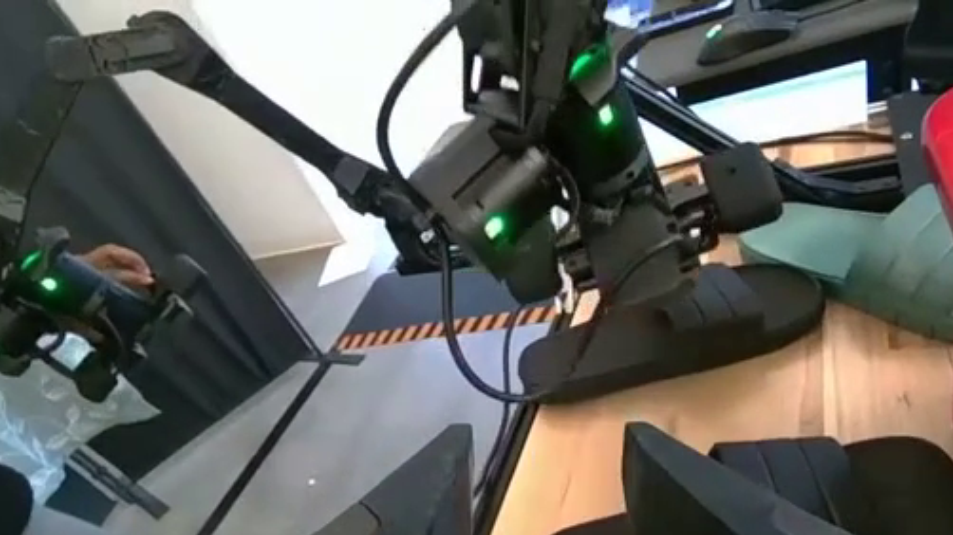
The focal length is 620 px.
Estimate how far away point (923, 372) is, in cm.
44.2
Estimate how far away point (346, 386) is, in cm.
238.7
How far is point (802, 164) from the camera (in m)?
0.711
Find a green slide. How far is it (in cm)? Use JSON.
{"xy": [885, 262], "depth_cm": 48.9}
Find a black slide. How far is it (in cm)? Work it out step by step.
Pixel: (737, 313)
Edge pixels: (519, 371), (818, 285)
Size in pixels = sqrt((818 - 519)^2 + (371 - 285)^2) = 311 px
Actual size ≈ 26.4 cm
Depth = focal length * actual size / size in pixels = 620 * 26.4 / 311 = 52.6 cm
